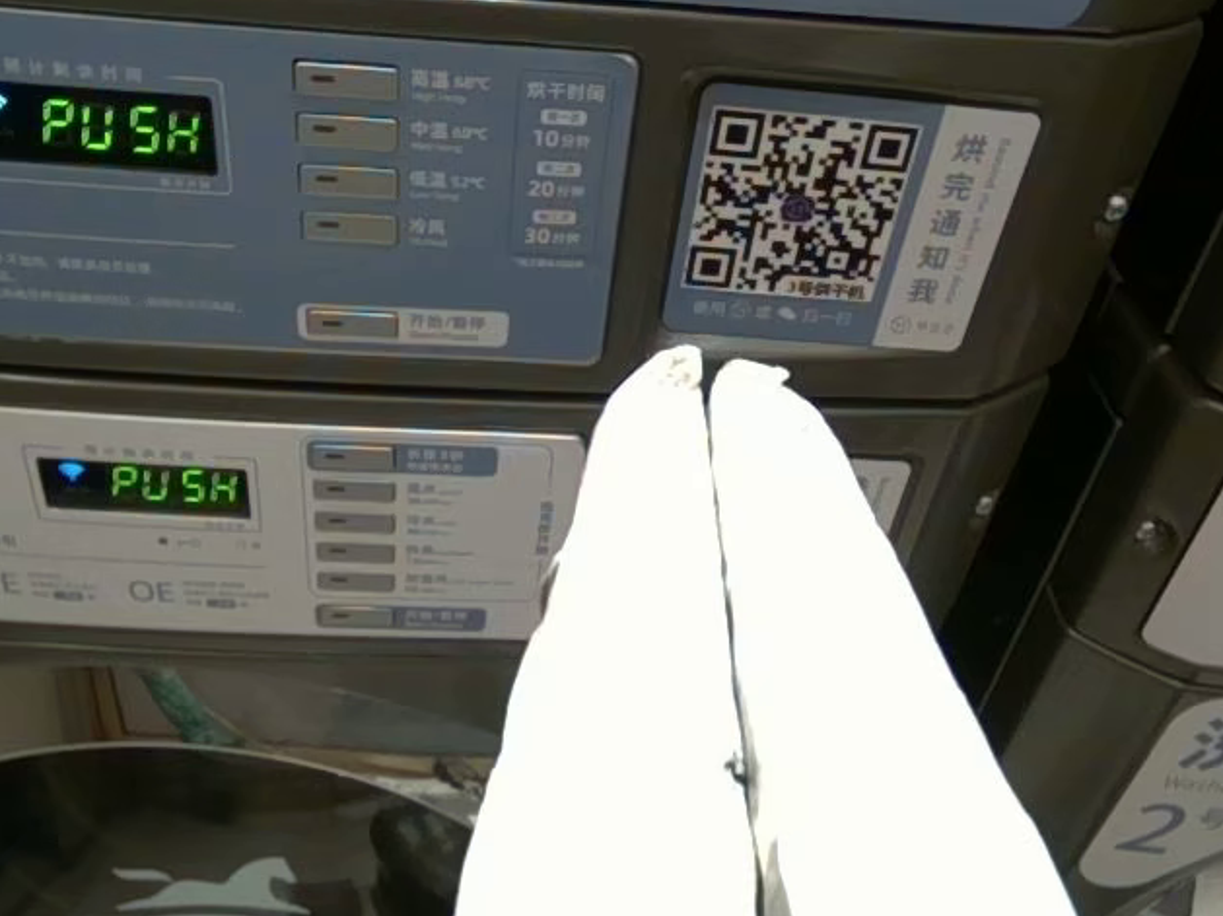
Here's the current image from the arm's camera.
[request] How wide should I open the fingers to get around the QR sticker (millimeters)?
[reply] 61
